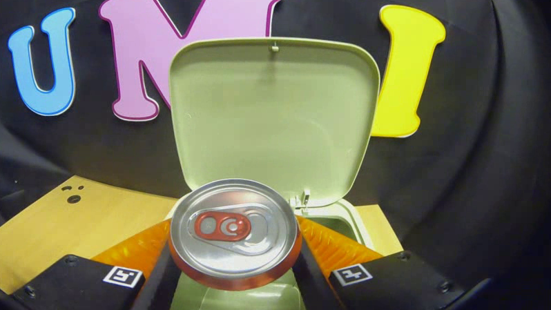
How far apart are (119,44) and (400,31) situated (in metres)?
0.513

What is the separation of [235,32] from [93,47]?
29.8cm

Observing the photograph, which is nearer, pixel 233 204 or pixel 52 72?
pixel 233 204

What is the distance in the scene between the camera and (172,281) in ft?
0.263

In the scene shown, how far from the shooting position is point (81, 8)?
0.211m

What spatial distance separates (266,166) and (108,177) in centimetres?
60.6

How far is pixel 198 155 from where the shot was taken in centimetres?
21.6

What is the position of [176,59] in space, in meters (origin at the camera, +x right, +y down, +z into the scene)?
(-0.082, -0.092, 0.157)

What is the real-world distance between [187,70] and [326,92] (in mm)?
124

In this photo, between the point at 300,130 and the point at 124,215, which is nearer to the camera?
the point at 300,130

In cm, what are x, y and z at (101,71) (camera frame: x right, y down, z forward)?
(-34.4, -18.2, 31.1)

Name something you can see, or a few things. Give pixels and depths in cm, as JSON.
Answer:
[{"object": "red aluminium pop can", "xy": [234, 234], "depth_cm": 8.1}]

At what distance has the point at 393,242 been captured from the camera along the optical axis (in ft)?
1.543

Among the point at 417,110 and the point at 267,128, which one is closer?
the point at 267,128

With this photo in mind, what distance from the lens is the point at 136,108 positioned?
37.0 cm

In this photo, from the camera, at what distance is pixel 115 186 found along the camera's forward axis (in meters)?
0.599

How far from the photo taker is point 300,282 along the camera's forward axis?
0.089 metres

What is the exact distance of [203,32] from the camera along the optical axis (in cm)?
28.7
